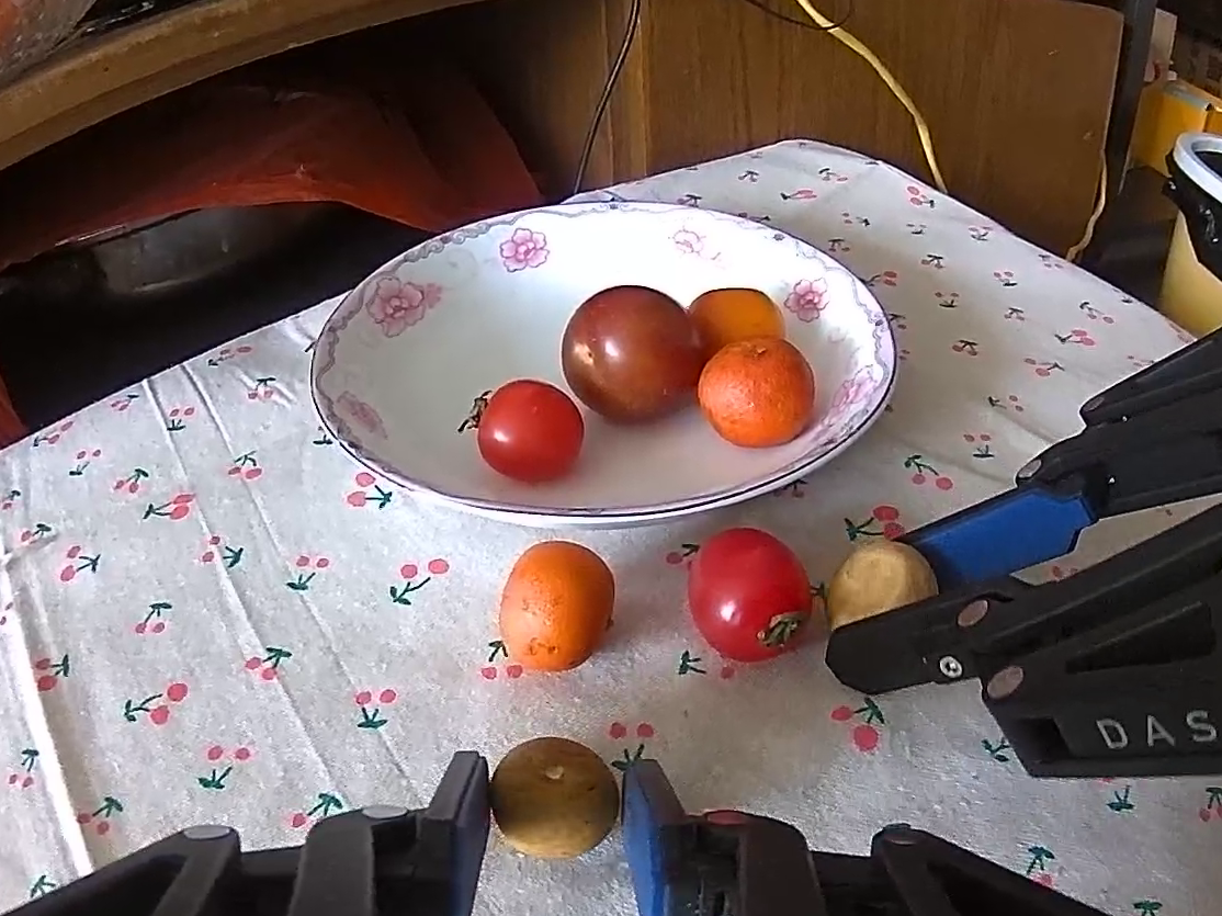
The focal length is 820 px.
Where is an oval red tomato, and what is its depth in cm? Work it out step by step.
Position in the image: (746, 594)
Endpoints: (707, 643), (785, 545)
Apparent size = sqrt((785 - 707)**2 + (643 - 545)**2) = 125 px
Real size ~ 2.9 cm
Depth = focal length * real size / apparent size = 820 * 2.9 / 125 = 19.0 cm
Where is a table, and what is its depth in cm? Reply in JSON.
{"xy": [3, 594], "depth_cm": 22.0}
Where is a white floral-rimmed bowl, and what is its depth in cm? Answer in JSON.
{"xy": [431, 341], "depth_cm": 27.5}
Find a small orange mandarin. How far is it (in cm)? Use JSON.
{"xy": [557, 604], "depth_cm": 17.9}
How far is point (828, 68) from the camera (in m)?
0.367
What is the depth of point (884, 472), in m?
0.230
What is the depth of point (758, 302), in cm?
24.2
